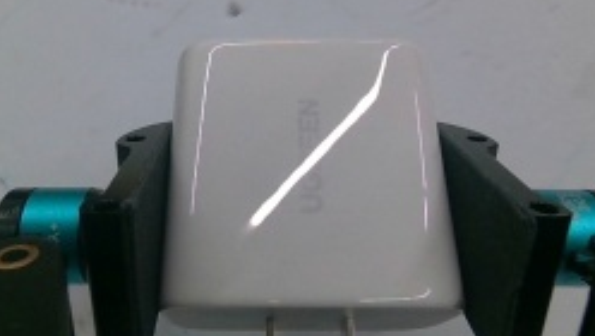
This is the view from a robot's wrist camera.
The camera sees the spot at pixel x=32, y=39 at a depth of 170 mm.
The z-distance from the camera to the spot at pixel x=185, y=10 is 177 mm.
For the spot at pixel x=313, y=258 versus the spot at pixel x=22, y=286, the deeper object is the spot at pixel x=313, y=258.
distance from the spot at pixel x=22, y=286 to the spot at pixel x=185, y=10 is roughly 135 mm
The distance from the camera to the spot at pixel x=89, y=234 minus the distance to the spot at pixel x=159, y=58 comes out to -95 mm.
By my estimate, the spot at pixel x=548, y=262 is 74 mm from the camera.
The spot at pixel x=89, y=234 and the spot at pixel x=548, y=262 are 64 mm apart.
